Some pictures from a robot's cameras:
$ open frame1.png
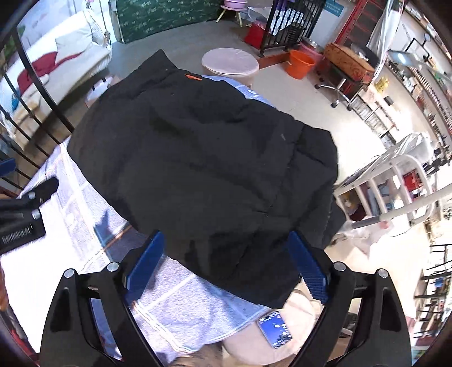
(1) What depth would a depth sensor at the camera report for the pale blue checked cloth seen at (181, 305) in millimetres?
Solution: Roughly 291 mm
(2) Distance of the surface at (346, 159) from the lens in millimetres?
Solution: Roughly 1411 mm
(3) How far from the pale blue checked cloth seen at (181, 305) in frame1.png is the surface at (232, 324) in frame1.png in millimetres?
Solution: Roughly 120 mm
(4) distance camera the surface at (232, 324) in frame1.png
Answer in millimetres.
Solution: Roughly 286 mm
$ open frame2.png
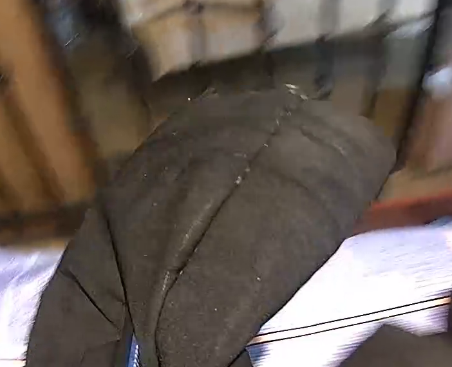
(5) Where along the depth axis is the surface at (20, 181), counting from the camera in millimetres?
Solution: Roughly 754 mm
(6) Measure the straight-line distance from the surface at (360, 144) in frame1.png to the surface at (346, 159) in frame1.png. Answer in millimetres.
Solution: Roughly 433 mm
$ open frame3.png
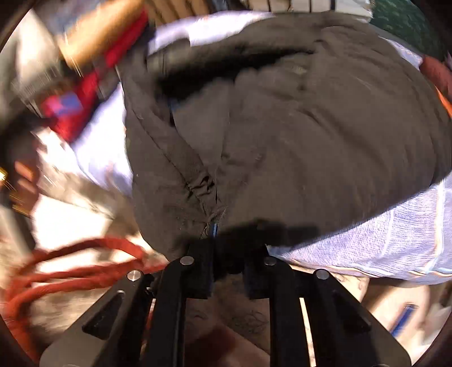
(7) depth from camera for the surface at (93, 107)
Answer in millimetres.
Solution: Roughly 335 mm
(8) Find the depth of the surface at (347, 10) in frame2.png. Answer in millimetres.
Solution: Roughly 1072 mm
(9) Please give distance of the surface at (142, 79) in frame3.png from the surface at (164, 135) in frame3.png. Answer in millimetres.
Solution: Roughly 98 mm
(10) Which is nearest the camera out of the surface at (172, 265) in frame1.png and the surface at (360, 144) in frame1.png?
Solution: The surface at (172, 265) in frame1.png
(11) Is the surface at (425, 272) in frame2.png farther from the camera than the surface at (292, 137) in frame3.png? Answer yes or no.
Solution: Yes
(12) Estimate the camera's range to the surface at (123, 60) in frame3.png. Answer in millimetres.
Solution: Roughly 361 mm
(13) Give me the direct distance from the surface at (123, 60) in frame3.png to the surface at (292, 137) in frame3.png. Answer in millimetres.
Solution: Roughly 560 mm
